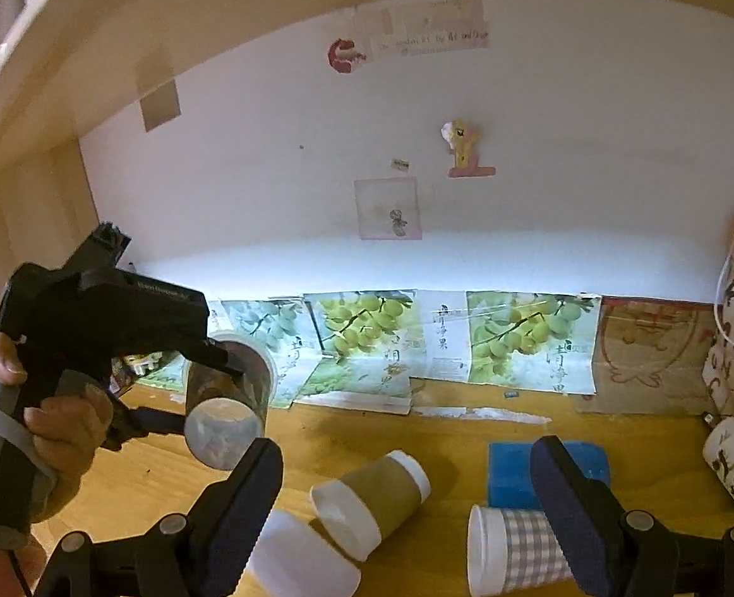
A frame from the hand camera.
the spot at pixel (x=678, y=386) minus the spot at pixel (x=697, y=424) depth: 5 cm
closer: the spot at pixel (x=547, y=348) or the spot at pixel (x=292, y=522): The spot at pixel (x=292, y=522)
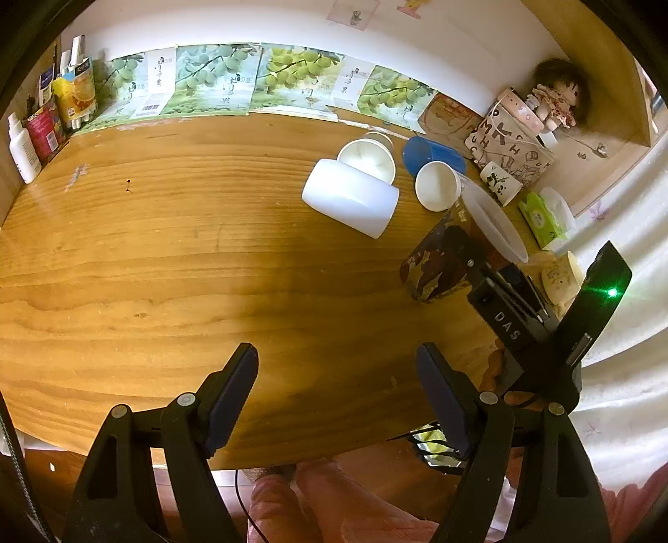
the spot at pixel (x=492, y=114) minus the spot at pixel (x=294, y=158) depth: 12 cm
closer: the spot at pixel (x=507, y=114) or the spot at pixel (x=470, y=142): The spot at pixel (x=507, y=114)
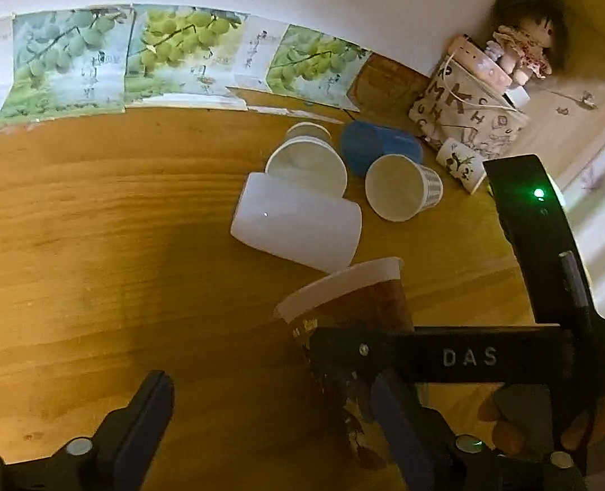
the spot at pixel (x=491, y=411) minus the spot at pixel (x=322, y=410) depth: -6 cm
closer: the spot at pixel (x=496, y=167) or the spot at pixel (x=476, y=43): The spot at pixel (x=496, y=167)
